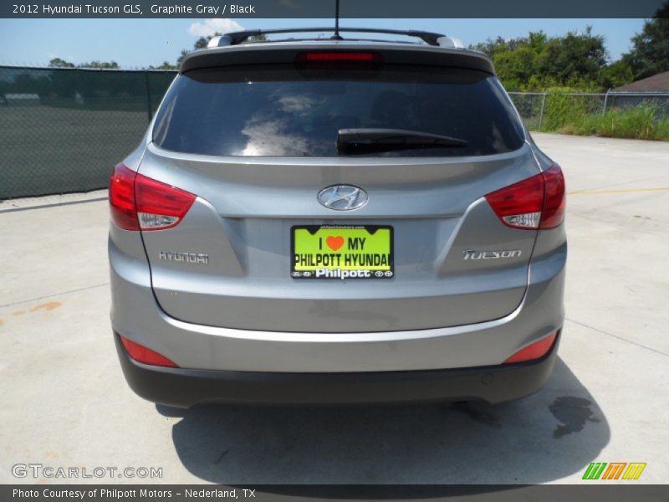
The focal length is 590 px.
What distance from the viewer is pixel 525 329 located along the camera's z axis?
2264mm

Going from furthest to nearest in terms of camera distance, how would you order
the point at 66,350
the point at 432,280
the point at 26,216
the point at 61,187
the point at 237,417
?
the point at 61,187
the point at 26,216
the point at 66,350
the point at 237,417
the point at 432,280

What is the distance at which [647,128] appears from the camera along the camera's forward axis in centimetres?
2164

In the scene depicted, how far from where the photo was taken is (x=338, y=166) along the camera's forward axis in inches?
82.7

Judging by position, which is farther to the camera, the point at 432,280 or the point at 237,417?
the point at 237,417

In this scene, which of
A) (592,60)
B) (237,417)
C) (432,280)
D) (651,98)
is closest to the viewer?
(432,280)

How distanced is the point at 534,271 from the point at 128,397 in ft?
7.24

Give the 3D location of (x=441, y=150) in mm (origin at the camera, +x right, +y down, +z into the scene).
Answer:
(395, -374, 2197)

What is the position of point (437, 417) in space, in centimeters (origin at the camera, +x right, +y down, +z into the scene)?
(52, 85, 301)

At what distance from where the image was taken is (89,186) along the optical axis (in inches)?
374

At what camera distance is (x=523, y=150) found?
7.68 feet

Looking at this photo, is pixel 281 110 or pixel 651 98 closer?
pixel 281 110

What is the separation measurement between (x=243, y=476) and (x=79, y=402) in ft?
3.71

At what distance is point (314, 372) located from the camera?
2148 mm

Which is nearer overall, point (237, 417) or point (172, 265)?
point (172, 265)

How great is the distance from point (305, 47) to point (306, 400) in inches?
53.5

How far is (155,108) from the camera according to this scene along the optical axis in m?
9.98

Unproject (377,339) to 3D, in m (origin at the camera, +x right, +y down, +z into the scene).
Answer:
(0.15, 0.32, 2.12)

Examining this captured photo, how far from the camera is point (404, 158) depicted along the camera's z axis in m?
2.14

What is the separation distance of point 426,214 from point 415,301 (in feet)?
1.03

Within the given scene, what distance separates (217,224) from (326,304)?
1.57 feet

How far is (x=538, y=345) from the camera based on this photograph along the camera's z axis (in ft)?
7.69

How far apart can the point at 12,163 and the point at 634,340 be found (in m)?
8.56
